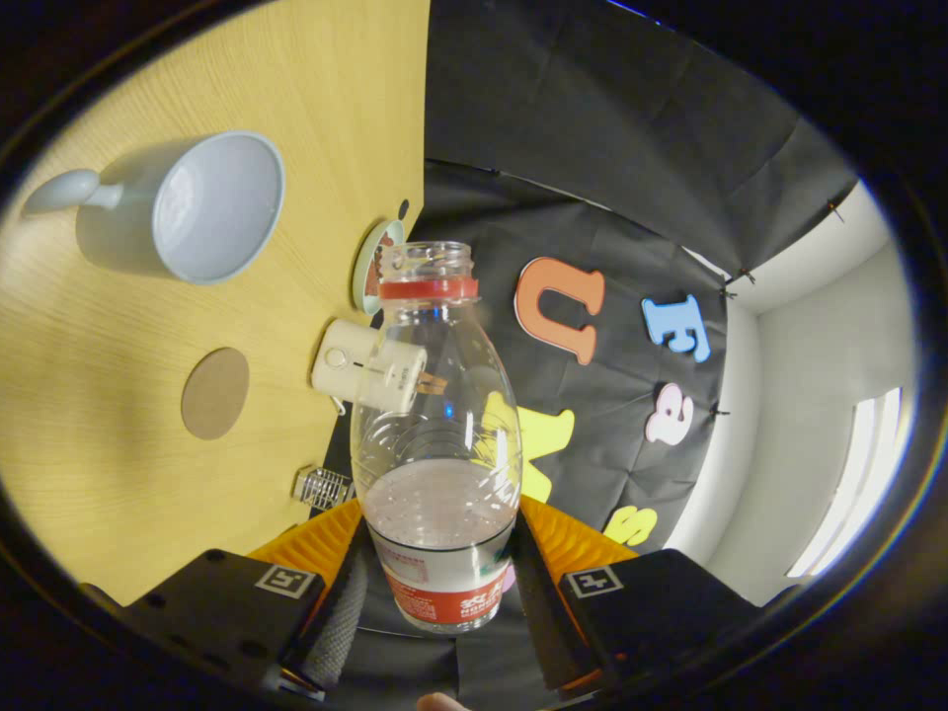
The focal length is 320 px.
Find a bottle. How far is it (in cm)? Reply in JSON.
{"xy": [434, 428], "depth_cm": 9.4}
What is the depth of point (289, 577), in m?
0.063
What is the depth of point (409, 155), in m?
0.539
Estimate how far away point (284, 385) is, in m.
0.412
